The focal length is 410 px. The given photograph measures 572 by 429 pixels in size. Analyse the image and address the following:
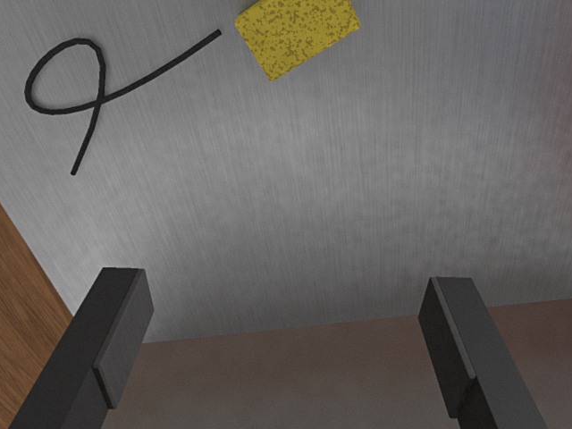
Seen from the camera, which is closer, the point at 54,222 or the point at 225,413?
the point at 54,222

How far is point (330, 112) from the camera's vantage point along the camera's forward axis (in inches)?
16.07

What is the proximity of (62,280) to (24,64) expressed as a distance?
0.274m

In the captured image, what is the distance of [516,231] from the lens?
491 millimetres

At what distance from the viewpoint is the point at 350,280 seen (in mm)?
536

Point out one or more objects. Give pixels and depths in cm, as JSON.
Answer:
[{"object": "sponge", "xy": [293, 30], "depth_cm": 33.5}]

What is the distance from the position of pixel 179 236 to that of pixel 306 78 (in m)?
0.239

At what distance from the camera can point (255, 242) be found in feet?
1.642

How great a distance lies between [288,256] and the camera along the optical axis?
513 mm

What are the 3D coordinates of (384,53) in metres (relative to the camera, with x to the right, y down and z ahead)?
(0.091, -0.149, 0.377)

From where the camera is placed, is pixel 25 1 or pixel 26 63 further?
pixel 26 63

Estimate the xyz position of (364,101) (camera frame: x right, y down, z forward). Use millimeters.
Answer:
(77, -111, 402)

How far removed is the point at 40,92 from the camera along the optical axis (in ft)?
1.305

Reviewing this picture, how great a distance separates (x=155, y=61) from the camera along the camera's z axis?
15.00 inches

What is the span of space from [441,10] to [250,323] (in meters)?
0.444

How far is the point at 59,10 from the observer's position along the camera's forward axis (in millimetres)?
357

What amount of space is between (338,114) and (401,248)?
0.634ft
